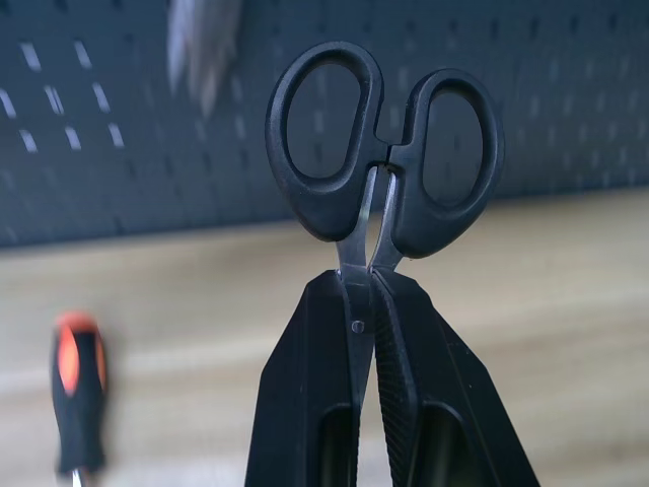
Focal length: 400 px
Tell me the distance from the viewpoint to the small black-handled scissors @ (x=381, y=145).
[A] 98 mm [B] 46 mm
A
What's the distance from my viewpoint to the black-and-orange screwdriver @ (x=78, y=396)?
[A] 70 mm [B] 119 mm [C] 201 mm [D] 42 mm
C
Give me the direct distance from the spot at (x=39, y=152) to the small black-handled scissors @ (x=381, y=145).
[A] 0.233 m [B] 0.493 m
A
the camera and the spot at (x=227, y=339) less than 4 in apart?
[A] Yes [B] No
B
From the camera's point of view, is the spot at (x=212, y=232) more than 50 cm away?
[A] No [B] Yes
A
